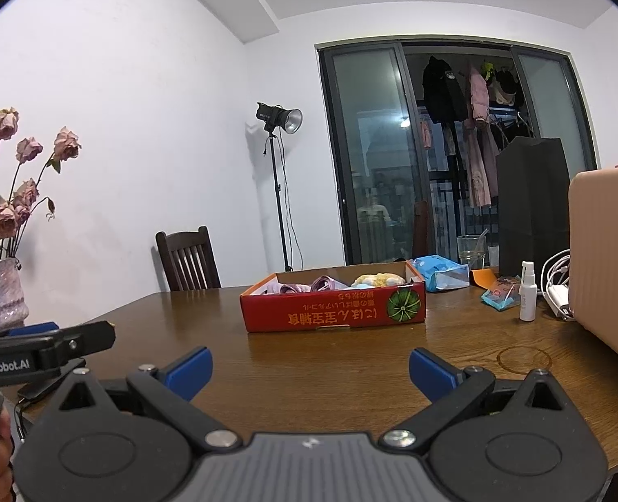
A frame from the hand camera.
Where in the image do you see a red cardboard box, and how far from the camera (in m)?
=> (336, 314), 0.493 metres
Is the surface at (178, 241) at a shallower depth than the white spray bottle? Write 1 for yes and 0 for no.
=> 0
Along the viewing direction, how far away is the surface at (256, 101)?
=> 2.144 metres
